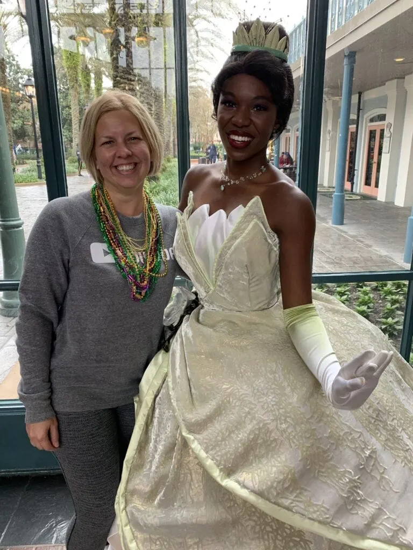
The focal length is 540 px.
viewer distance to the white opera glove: 120 cm
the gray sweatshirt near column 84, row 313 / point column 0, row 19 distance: 108 cm
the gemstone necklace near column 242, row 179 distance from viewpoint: 146 cm
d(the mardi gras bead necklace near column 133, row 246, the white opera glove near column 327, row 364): 58 cm
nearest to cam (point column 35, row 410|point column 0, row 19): point column 35, row 410
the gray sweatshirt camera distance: 134 cm
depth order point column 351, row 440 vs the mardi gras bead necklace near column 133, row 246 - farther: the mardi gras bead necklace near column 133, row 246
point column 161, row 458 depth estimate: 128 cm
